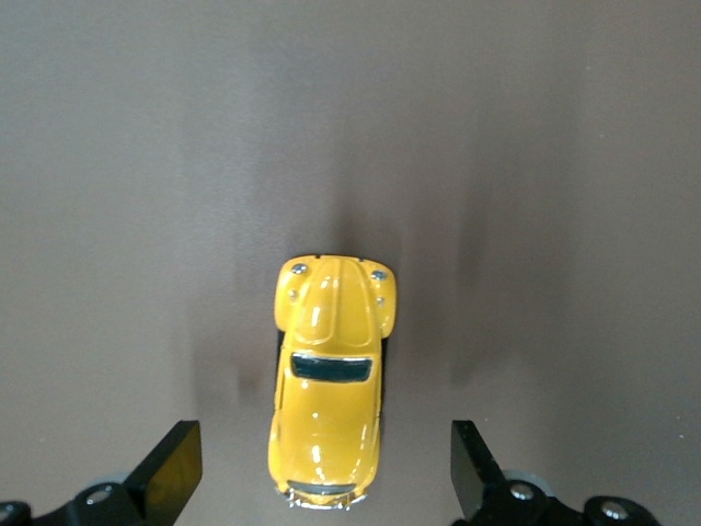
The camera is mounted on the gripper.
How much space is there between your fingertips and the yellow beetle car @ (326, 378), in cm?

2.7

